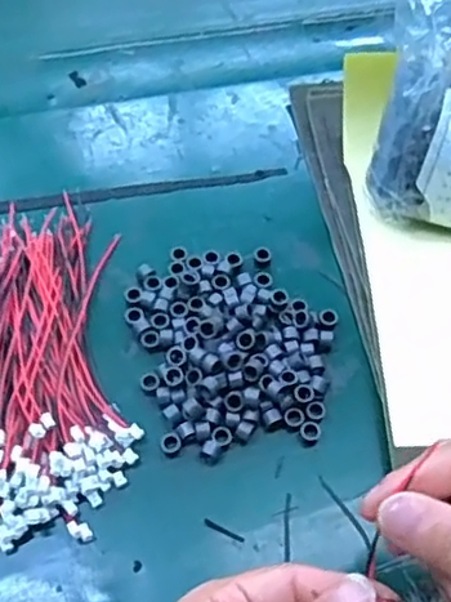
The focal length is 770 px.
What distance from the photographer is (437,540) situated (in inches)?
10.28

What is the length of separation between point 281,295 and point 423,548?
185 millimetres

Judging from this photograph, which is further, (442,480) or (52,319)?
(52,319)

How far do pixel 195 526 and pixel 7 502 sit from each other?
88 mm

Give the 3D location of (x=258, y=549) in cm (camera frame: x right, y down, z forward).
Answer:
(1.6, 11.8, 36.4)

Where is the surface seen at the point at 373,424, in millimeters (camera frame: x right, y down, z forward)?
(76, 64, 396)

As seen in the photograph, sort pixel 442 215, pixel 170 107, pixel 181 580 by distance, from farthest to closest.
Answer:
1. pixel 170 107
2. pixel 442 215
3. pixel 181 580

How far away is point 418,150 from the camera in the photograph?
1.358ft

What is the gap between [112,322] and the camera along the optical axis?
42.8 cm

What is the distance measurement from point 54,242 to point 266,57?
0.680 feet

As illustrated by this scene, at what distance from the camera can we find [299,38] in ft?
1.800

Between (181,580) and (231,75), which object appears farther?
(231,75)

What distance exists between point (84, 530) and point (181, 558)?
4.7cm

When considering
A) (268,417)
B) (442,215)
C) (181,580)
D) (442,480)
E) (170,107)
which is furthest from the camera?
(170,107)

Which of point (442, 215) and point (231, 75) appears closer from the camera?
point (442, 215)

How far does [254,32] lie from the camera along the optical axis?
0.548m

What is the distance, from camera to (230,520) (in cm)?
37.3

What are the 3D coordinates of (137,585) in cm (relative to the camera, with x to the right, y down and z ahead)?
(-4.0, 13.1, 35.4)

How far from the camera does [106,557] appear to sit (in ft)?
1.185

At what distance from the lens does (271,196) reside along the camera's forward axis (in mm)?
477

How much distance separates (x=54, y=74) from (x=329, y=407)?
0.952 ft

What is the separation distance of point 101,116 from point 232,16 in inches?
5.36

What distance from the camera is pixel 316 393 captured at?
0.395 meters
